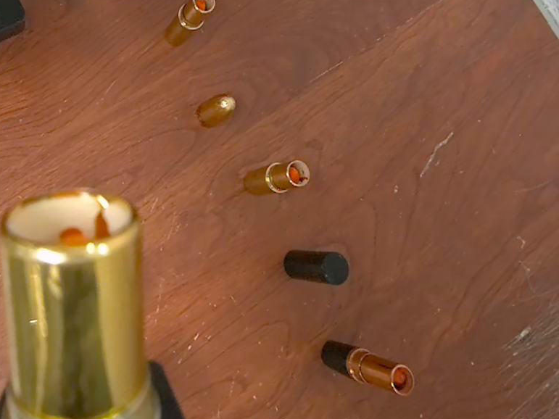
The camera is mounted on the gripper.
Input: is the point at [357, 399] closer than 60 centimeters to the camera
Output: yes
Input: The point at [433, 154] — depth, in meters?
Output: Seen from the camera, the point at [433, 154] lies at a depth of 0.478 meters.
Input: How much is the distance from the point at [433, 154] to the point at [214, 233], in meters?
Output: The real-world distance between the point at [433, 154] and the point at [214, 233] is approximately 0.204 meters.
